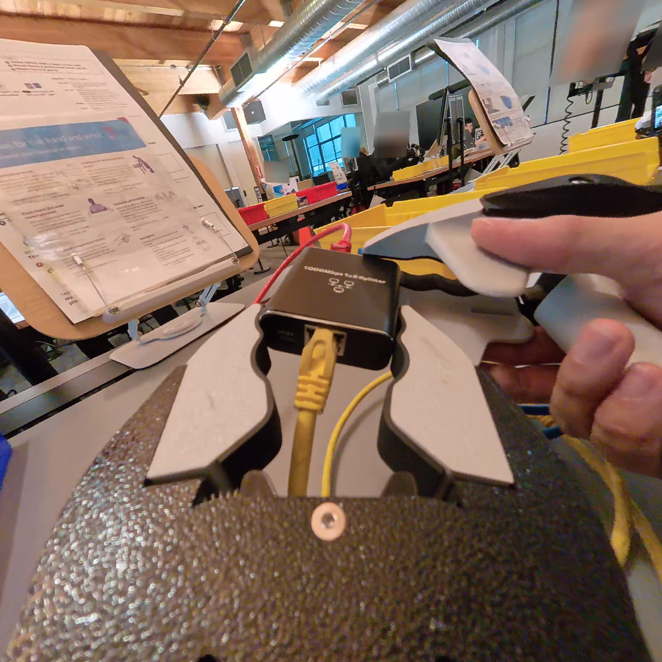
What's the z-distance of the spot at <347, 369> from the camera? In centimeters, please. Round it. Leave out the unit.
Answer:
31
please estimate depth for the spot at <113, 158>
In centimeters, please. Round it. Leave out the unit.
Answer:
43
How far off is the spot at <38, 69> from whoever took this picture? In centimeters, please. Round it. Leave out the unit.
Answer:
42
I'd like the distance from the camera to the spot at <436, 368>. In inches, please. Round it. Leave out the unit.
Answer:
3
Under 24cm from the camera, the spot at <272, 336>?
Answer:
Yes.
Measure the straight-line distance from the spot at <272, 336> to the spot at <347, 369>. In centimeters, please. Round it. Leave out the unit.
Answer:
21
